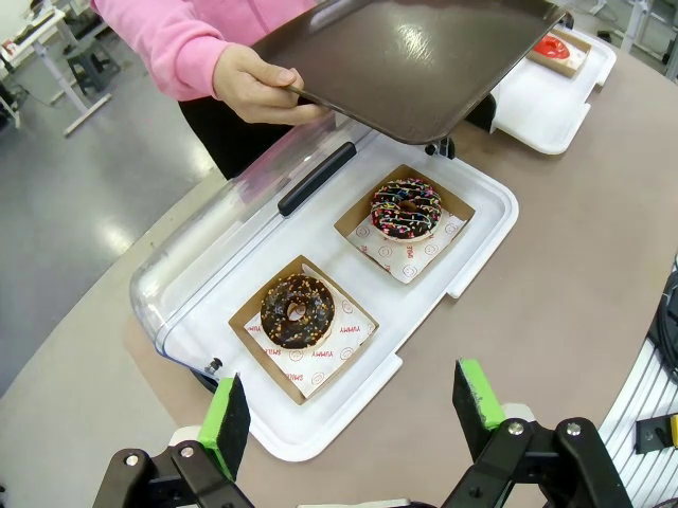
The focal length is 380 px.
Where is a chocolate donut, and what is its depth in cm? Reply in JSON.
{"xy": [300, 290], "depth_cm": 46.7}
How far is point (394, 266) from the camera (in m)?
0.479
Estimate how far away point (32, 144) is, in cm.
242.3
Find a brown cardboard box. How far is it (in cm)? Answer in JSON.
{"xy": [250, 309], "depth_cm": 47.5}
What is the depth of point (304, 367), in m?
0.446
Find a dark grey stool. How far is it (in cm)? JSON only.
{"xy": [92, 66], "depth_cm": 243.8}
